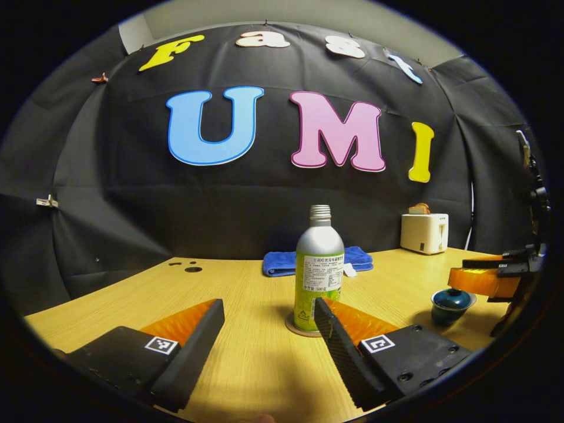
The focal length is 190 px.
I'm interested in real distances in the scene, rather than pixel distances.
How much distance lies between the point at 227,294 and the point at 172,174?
0.42m

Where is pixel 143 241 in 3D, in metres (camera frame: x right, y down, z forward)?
(-0.469, 0.117, 0.506)

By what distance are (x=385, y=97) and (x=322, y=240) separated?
0.80 metres

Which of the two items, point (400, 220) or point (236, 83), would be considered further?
point (400, 220)

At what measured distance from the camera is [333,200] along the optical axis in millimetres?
589

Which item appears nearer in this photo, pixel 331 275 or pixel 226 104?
pixel 331 275

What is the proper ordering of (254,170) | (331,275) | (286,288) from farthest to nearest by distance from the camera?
(254,170)
(286,288)
(331,275)

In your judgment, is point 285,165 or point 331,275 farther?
point 285,165

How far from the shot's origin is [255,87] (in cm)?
47.9

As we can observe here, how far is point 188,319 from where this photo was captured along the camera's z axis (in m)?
0.09

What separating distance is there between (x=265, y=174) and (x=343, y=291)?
16.10 inches

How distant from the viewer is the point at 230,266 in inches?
20.87

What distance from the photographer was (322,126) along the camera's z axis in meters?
0.53

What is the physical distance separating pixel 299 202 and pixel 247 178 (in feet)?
0.59

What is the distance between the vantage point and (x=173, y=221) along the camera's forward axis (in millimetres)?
522

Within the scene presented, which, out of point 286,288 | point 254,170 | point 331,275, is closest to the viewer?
point 331,275

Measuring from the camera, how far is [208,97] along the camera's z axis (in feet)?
1.51

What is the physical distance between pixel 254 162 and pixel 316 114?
276mm

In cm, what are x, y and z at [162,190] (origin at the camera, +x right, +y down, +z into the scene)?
(-37.1, -7.6, 49.7)

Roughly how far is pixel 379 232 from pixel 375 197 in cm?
14.8

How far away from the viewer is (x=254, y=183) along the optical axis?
0.54 m

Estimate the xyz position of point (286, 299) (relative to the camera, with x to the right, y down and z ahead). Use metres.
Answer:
(0.011, 0.196, 0.334)

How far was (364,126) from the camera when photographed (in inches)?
21.94
